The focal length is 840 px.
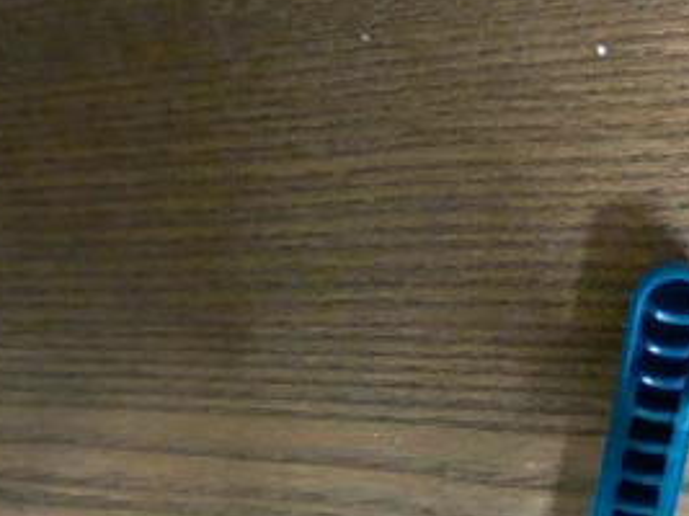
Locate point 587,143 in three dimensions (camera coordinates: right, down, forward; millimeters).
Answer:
(33, -15, 111)

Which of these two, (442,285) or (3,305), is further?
(3,305)

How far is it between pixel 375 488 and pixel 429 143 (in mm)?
53

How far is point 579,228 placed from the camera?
0.370 ft

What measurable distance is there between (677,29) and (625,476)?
2.37 inches

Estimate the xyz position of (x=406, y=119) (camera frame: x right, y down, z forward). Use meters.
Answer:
(0.009, -0.019, 0.119)

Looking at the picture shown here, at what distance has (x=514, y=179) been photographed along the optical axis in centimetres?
11.5

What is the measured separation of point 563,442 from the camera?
0.383 ft

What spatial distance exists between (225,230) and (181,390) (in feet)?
0.089

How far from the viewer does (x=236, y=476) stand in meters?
0.135

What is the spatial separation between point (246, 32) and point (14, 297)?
0.059 meters

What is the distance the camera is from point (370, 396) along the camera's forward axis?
0.126m

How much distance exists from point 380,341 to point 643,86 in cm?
5.1

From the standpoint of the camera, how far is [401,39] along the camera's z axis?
11.8cm

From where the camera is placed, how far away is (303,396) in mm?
130

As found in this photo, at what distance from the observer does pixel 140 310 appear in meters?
0.137

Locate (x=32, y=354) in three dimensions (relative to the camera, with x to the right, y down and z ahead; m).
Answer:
(-0.051, 0.016, 0.145)

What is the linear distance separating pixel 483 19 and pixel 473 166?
0.77 inches

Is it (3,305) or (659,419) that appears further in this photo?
(3,305)

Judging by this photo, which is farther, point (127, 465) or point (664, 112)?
point (127, 465)

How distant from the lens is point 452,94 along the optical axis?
0.116 metres
